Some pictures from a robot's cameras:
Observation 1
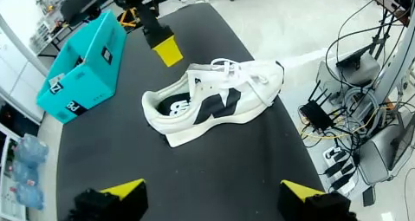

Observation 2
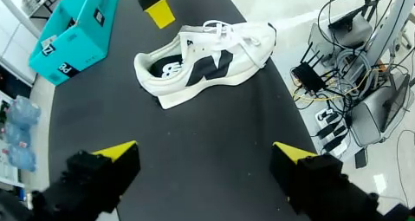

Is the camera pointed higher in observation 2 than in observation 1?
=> no
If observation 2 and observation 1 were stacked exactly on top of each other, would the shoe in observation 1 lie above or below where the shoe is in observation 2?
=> below
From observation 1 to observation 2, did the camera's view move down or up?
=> down
